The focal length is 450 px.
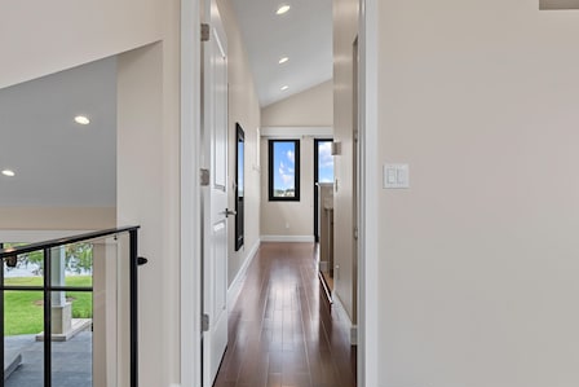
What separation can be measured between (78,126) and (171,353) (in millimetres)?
2256

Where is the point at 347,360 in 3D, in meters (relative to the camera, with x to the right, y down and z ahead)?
(0.36, 1.06, 2.86)

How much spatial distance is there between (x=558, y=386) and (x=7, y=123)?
4056 millimetres

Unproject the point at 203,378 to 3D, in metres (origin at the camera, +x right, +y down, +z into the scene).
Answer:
(-0.44, 0.95, 2.28)

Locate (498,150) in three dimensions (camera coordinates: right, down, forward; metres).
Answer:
(0.98, -0.20, 2.17)

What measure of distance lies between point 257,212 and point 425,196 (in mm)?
6800

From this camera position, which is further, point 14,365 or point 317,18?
point 317,18

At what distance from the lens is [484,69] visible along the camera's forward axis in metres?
2.17

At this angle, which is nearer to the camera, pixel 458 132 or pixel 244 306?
pixel 458 132

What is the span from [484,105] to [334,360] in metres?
1.74

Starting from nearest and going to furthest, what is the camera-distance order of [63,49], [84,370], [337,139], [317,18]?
1. [63,49]
2. [84,370]
3. [337,139]
4. [317,18]

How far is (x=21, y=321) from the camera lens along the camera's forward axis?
145 cm

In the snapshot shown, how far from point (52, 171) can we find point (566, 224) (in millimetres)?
4355

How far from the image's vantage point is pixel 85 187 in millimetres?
4811

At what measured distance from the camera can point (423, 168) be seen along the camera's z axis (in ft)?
7.12

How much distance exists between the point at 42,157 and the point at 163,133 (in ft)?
9.17

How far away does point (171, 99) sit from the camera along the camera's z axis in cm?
212

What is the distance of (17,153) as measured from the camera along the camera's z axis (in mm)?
4034

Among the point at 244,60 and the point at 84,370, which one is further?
the point at 244,60

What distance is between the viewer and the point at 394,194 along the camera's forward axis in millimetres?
2171

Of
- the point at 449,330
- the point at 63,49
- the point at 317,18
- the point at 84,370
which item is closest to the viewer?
the point at 63,49

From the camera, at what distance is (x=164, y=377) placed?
204 cm

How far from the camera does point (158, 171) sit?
199cm
